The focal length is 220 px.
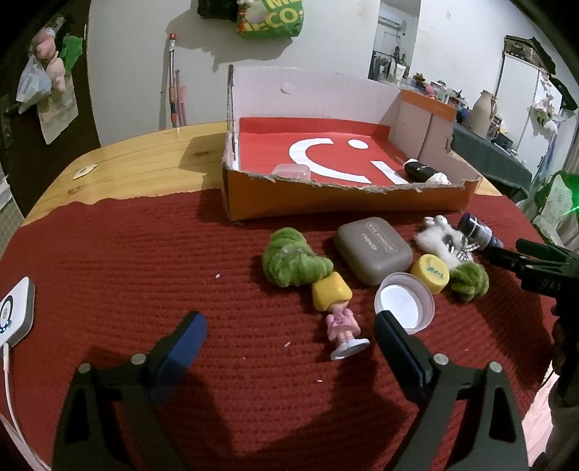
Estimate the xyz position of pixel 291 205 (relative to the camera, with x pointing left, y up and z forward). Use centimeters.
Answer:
(-0.1, 3.3, 15.9)

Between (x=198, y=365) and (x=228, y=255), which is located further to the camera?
(x=228, y=255)

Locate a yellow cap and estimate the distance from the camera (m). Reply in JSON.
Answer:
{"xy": [430, 273], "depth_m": 0.136}

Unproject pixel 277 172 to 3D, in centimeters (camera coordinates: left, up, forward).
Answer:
(1.1, 7.0, 18.9)

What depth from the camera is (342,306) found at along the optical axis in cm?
12.0

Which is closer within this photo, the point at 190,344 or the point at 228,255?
the point at 190,344

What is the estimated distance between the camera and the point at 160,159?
0.849ft

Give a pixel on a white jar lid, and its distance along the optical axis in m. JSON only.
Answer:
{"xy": [404, 302], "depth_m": 0.132}

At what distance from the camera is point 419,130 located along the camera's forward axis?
26.9 centimetres

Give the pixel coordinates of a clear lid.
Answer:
(291, 171)

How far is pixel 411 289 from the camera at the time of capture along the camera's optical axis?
0.454ft

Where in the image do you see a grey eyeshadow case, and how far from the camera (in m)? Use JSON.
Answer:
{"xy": [372, 249], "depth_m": 0.139}

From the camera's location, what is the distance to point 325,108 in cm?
29.6

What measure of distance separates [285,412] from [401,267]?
115 millimetres

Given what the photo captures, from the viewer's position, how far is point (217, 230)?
166 mm

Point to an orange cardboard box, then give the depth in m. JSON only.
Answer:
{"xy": [347, 202], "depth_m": 0.162}

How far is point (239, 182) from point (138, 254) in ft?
0.32

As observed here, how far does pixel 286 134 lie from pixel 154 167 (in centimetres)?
19.9

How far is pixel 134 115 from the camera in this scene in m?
0.93

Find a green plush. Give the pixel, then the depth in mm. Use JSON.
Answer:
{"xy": [293, 259], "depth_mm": 123}

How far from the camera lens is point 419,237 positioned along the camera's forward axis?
166 mm

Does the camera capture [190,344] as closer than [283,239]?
Yes

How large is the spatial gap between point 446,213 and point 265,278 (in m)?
0.22
